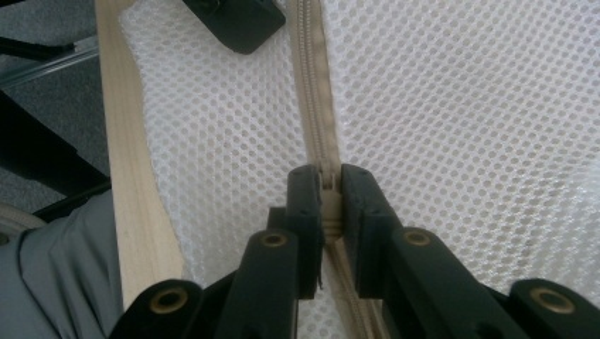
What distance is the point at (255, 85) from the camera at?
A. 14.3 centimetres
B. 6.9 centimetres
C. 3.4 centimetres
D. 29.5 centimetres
A
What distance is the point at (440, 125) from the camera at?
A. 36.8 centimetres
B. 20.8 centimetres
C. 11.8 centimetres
C
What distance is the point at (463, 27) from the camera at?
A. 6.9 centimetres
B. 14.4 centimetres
B
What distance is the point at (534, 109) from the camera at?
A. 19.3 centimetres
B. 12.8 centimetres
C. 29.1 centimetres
B
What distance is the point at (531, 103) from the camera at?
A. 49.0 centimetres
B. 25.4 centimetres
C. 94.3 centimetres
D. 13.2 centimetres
D
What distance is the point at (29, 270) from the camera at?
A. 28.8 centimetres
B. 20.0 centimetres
B
